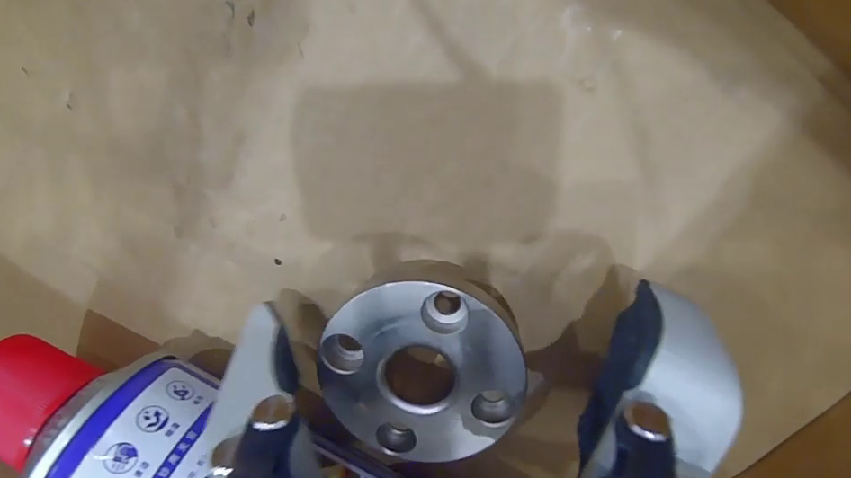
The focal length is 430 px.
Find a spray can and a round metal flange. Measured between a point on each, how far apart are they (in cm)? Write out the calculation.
Spray can: at (110, 451), depth ~ 9.6 cm
Round metal flange: at (421, 366), depth ~ 12.2 cm
Offset across the image ~ 7.3 cm
Depth offset = 12.2 - 9.6 = 2.6 cm
Distance = sqrt(offset across the image**2 + depth offset**2) = sqrt(7.3**2 + 2.6**2) = 7.7 cm
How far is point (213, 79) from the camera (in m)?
0.11
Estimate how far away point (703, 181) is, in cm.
10.7
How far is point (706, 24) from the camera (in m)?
0.09
